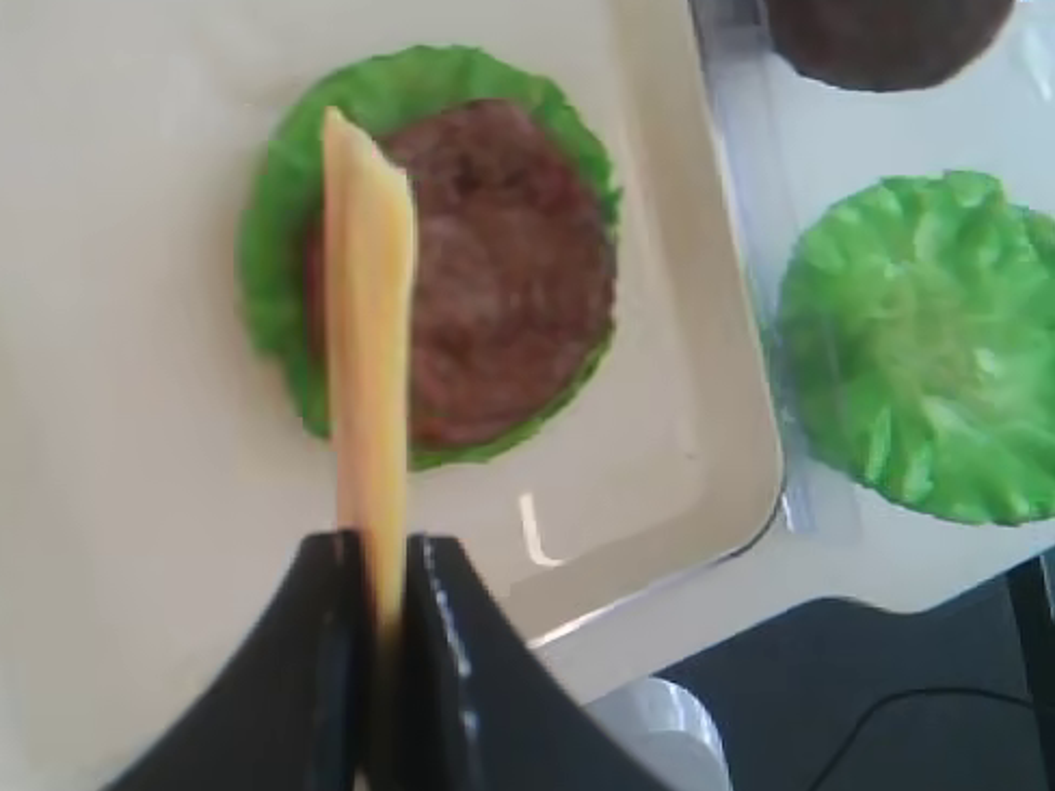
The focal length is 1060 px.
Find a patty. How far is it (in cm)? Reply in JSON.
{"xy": [517, 264], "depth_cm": 28.4}
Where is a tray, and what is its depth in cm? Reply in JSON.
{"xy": [48, 63], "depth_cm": 27.9}
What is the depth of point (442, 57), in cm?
29.6
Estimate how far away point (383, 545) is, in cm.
9.8
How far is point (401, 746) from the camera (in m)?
0.099
